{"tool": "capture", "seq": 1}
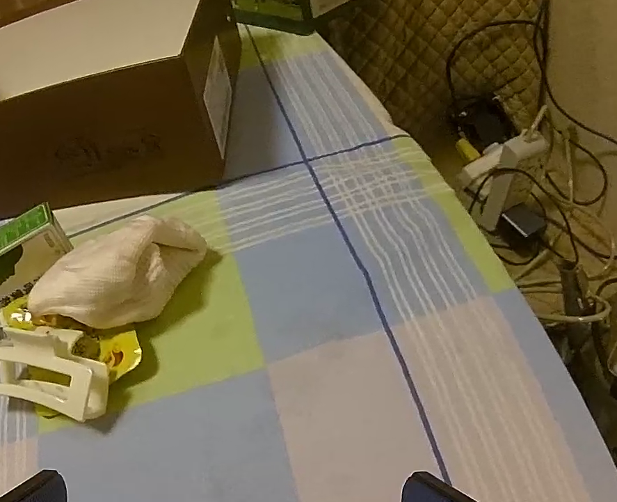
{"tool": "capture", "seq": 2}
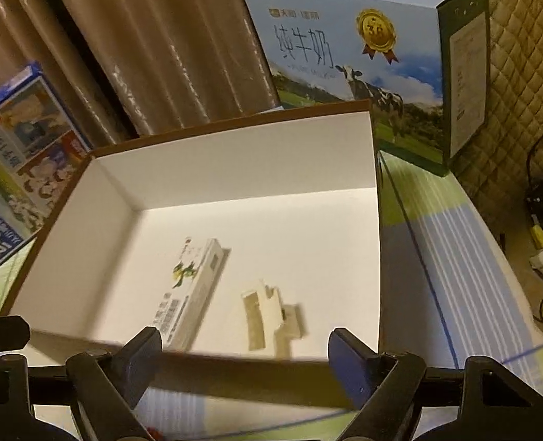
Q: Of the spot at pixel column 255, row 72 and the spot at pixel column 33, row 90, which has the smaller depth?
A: spot at pixel column 33, row 90
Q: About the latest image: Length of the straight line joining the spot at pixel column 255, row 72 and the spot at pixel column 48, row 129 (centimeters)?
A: 101.7
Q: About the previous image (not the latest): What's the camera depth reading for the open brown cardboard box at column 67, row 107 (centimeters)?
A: 33.4
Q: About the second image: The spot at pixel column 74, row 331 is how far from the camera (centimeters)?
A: 38.7
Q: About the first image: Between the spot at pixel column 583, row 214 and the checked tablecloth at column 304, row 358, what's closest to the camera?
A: checked tablecloth at column 304, row 358
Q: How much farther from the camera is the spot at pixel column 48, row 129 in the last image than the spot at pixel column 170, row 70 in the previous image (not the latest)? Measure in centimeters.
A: 16.5
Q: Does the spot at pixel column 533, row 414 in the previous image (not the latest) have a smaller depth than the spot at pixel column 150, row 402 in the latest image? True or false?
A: true
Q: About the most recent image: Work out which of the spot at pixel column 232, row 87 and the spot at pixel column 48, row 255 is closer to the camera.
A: spot at pixel column 48, row 255
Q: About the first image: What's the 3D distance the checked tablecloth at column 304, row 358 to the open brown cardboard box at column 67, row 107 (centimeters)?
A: 23.9
